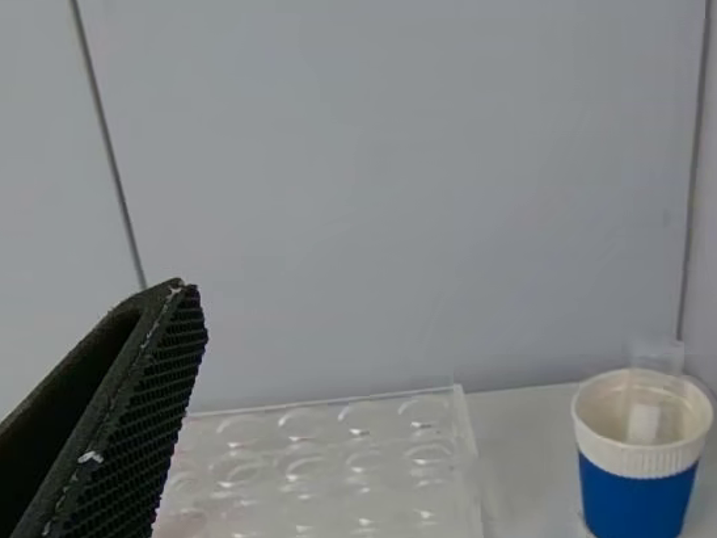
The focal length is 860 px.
> What's the distance to pixel (578, 202) from the camera position?
Approx. 604 mm.
> What's the depth to pixel (155, 0)?
Approx. 542 mm.
> What distance separates pixel (633, 305) from pixel (155, 0)?
Approx. 393 mm.
